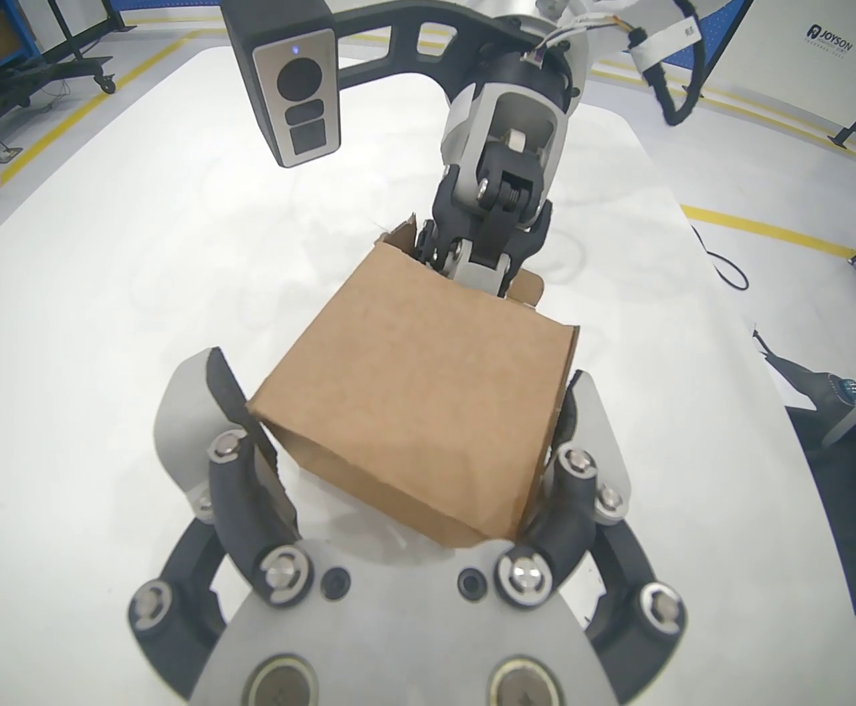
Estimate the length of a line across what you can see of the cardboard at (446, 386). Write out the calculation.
Real size: about 8.2 cm
Endpoints: (318, 315), (548, 444)
Apparent size = sqrt((548 - 318)^2 + (444 - 315)^2) = 264 px
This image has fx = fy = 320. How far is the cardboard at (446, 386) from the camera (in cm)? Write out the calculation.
Depth = focal length * real size / apparent size = 320 * 8.2 / 264 = 9.9 cm
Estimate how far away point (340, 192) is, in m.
0.263
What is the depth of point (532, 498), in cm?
8.7
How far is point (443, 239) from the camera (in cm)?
13.0
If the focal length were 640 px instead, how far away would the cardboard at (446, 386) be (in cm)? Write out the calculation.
Depth = focal length * real size / apparent size = 640 * 8.2 / 264 = 19.9 cm
